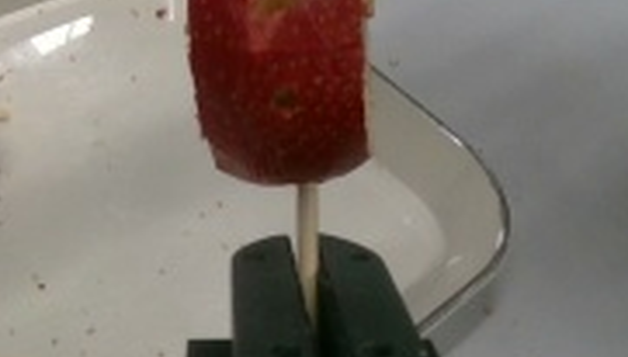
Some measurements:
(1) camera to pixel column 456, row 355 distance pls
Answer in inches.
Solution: Close to 6.9 inches.
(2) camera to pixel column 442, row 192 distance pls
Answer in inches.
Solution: Close to 7.7 inches.
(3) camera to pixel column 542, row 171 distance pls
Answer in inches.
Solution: Close to 8.9 inches.
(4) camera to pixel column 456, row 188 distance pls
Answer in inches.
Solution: Close to 7.6 inches.
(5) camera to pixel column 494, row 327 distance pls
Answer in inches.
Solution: Close to 7.2 inches.
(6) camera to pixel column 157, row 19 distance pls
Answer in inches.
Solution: Close to 8.8 inches.
